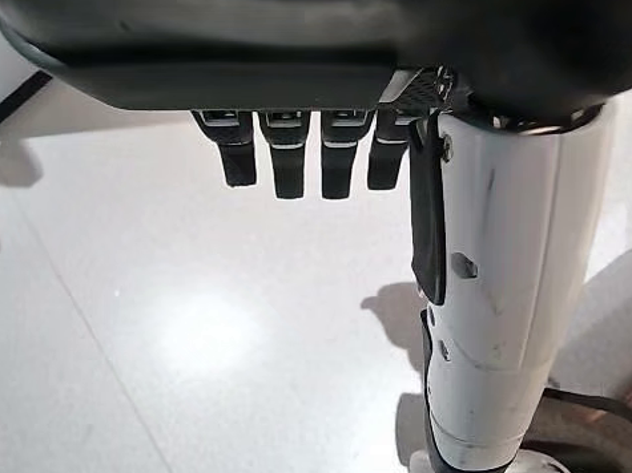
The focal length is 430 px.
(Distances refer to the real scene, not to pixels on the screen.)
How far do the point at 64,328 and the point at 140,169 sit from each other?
0.29 meters

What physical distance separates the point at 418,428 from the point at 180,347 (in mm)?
357

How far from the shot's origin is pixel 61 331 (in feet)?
2.33

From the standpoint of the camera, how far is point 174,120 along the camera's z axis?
789 mm

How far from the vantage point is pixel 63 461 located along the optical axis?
0.64m

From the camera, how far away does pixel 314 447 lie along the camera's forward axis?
569 millimetres

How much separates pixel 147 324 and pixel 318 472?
0.34 m

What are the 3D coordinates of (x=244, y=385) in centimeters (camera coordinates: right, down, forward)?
(-10.2, 21.1, 61.4)

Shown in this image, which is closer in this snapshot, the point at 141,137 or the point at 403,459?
the point at 403,459

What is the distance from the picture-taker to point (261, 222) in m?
0.69

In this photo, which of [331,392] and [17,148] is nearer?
[331,392]

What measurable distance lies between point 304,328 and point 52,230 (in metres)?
0.51

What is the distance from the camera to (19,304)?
0.75 metres

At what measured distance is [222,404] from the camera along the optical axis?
2.015 ft

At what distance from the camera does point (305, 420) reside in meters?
0.58

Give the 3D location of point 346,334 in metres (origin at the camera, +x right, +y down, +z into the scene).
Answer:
(0.042, 0.136, 0.604)

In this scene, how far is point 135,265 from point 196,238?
0.371ft

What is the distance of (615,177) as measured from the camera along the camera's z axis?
1.906 ft

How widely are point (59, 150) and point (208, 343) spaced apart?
50.7 centimetres

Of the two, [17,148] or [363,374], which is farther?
[17,148]

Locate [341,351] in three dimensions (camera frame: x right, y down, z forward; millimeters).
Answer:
(34, 159, 598)
